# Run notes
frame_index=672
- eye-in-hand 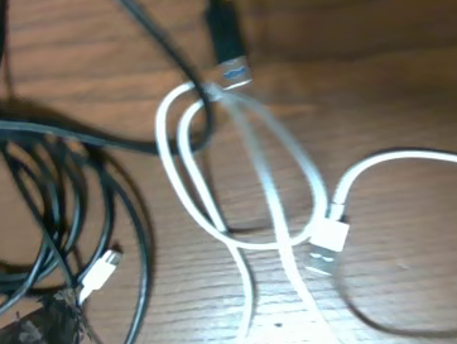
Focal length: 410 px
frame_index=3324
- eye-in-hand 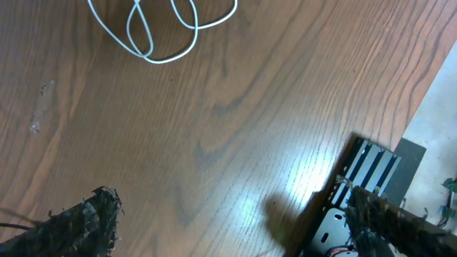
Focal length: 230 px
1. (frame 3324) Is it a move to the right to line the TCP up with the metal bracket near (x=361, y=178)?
yes
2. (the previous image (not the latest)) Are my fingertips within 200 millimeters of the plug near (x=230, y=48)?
yes
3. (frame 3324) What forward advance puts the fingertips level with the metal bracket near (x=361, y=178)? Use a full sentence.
The remaining forward travel before the fingers are even with the metal bracket near (x=361, y=178) is 199 millimeters.
